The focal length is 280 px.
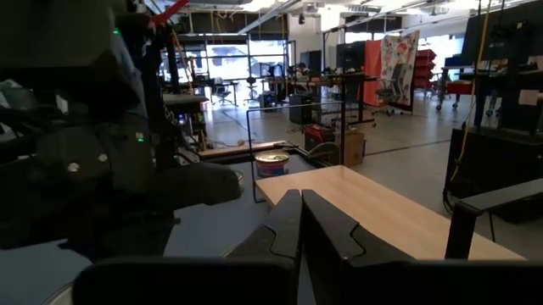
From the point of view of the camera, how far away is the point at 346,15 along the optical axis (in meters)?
4.774

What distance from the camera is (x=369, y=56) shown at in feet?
15.083

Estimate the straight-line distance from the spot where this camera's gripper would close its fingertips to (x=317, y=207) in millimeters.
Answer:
23

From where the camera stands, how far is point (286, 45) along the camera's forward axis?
470.9 cm

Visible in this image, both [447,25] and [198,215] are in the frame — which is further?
[447,25]

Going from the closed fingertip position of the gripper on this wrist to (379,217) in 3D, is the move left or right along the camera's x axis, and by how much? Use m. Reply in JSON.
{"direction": "right", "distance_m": 0.138}

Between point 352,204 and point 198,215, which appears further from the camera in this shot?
point 198,215

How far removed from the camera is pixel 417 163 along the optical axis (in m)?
2.904

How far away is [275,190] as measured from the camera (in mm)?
493

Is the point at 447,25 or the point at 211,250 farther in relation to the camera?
the point at 447,25

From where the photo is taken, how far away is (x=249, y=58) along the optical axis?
465.4cm

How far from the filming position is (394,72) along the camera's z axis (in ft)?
15.007

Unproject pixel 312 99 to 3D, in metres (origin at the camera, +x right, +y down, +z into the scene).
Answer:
(0.653, -0.937, 4.667)

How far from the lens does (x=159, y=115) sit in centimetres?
62.3

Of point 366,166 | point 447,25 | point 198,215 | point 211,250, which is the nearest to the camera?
point 211,250

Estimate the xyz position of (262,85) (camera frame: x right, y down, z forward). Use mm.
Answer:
(-197, -1196, 4727)

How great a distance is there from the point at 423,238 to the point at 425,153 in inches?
129.56

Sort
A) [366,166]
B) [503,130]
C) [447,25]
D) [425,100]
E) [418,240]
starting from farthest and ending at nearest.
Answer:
1. [425,100]
2. [447,25]
3. [366,166]
4. [503,130]
5. [418,240]

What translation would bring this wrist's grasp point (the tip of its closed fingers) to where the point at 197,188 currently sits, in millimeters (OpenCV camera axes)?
(-64, 5, 84)

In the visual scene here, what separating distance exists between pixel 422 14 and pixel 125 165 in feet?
18.449

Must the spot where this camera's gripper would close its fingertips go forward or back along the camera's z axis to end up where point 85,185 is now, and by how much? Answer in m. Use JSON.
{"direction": "forward", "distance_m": 0.065}

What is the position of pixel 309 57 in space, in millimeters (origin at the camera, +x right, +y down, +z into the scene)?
(604, -1679, 4724)

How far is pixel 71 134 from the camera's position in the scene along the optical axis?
0.172 metres

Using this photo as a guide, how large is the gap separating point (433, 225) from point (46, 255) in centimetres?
55.6

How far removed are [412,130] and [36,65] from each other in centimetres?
466.0

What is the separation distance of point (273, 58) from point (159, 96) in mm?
4435

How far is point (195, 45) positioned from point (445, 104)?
474.1 cm
